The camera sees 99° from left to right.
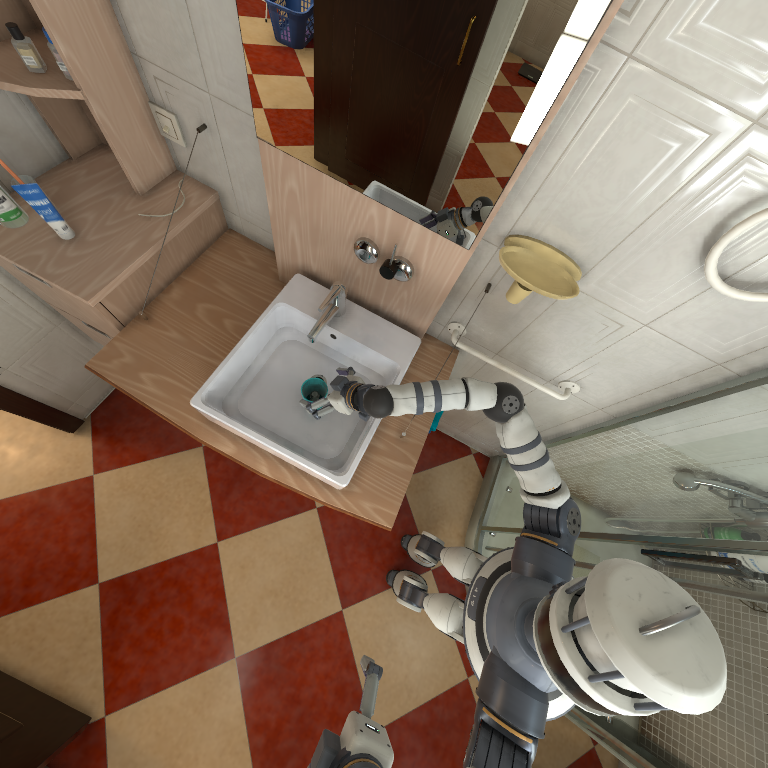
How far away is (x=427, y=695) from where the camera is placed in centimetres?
139.8

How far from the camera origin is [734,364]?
76.3 centimetres

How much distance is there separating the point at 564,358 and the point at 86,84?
1.398 meters

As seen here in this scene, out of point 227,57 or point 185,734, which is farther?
point 185,734

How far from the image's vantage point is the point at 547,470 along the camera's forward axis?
691 mm

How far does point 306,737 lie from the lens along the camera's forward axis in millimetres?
1274

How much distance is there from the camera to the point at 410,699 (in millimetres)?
1382

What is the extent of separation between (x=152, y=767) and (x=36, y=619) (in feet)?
2.292

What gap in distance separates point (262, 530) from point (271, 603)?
30.1cm

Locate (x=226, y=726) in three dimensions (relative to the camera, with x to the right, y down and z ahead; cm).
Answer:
(-60.4, 131.3, 124.3)

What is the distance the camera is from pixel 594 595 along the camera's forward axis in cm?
39.4

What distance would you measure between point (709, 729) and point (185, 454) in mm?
2426

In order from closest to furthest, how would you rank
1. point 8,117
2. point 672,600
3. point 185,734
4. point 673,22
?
point 672,600 < point 673,22 < point 8,117 < point 185,734

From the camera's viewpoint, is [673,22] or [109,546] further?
[109,546]

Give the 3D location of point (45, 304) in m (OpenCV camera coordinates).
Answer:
(-1.191, -0.280, 1.140)

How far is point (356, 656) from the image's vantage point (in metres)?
1.401

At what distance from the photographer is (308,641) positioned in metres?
1.388

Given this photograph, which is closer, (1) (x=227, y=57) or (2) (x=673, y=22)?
(2) (x=673, y=22)

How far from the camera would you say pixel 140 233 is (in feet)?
3.094

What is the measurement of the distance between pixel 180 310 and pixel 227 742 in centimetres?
160.4

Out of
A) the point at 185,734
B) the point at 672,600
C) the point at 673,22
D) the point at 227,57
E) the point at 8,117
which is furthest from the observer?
the point at 185,734

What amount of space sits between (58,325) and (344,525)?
1.423 meters

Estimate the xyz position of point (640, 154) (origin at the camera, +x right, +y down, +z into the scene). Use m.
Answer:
(0.426, -0.381, 0.538)
